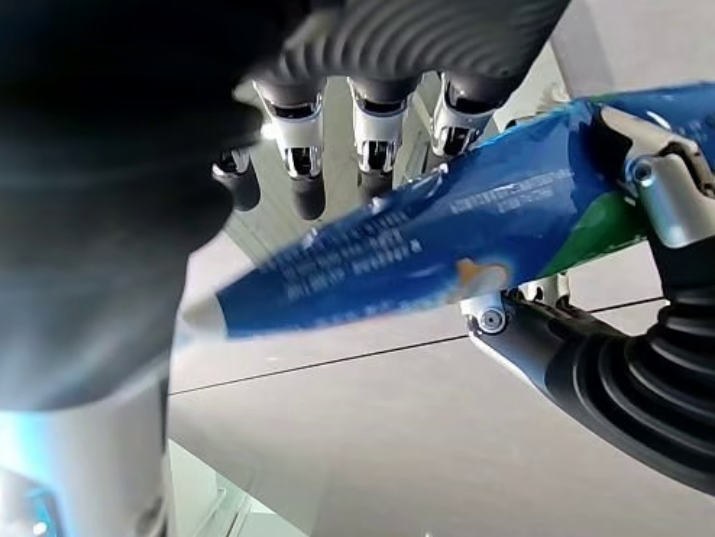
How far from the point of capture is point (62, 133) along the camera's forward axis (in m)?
0.046

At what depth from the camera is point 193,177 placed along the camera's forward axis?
0.060 metres

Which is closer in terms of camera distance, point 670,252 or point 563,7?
point 563,7

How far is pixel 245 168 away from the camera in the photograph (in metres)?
0.171

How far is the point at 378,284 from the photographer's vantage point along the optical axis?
0.161m

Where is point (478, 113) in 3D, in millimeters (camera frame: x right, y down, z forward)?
(37, -47, 147)

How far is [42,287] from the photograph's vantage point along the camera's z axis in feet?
0.168

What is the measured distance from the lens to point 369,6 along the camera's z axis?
8.3 cm

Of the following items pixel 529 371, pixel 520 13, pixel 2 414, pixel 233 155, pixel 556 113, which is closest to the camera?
pixel 2 414

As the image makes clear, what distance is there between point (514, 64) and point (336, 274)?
0.267 feet

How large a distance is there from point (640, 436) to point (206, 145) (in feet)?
0.540

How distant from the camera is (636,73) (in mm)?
544

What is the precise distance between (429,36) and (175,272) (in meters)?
0.067

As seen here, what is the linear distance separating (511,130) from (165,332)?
0.480 feet

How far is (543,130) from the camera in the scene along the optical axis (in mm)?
168

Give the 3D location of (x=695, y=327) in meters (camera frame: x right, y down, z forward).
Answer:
(0.105, 0.019, 0.147)

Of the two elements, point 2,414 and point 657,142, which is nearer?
point 2,414

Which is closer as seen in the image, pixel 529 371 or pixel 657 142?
pixel 657 142

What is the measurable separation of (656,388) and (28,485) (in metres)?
0.171

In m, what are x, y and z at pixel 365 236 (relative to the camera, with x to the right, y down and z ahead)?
(0.003, -0.011, 0.163)

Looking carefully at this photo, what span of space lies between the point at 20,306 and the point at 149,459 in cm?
3.9

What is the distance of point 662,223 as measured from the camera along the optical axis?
158mm

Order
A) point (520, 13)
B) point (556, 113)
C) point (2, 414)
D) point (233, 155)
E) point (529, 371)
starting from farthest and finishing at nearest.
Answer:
point (529, 371) > point (556, 113) > point (233, 155) > point (520, 13) > point (2, 414)
